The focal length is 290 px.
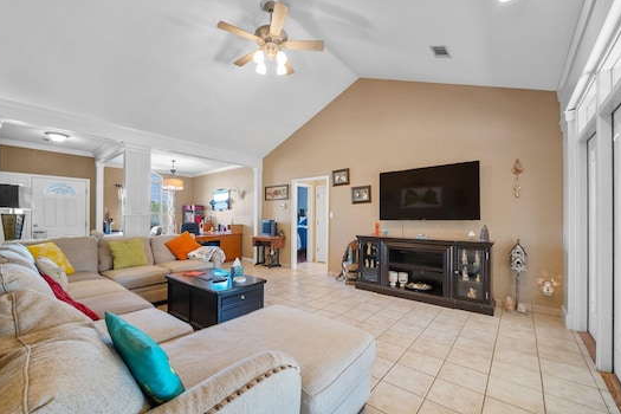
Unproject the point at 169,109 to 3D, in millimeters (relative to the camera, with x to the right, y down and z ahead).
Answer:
(-2029, -1399, 4204)

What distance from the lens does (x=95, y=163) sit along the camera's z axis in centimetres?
601

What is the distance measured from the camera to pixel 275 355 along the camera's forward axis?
103 cm

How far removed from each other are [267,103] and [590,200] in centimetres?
418

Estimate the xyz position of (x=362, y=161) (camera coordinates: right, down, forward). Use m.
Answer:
(0.85, -0.75, 4.92)

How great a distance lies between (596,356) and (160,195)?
8563mm

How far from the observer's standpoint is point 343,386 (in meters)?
1.34

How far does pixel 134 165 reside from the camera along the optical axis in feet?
14.7

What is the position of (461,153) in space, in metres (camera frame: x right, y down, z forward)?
(1.98, -0.70, 3.93)

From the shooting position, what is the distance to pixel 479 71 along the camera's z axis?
3.33 metres

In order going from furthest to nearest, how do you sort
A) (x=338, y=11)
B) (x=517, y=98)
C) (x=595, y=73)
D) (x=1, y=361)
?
(x=517, y=98)
(x=338, y=11)
(x=595, y=73)
(x=1, y=361)

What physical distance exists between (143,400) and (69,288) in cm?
256

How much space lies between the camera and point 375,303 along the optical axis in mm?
3728

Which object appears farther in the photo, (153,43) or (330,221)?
(330,221)

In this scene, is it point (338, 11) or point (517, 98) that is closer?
point (338, 11)

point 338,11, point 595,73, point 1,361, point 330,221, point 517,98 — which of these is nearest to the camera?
point 1,361

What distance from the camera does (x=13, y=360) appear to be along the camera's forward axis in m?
0.69

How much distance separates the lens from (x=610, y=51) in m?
1.83

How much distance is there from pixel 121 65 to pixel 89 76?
386 millimetres

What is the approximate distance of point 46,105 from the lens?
3.50 metres

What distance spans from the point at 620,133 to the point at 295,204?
4.67m

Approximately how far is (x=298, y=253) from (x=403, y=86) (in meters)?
4.82
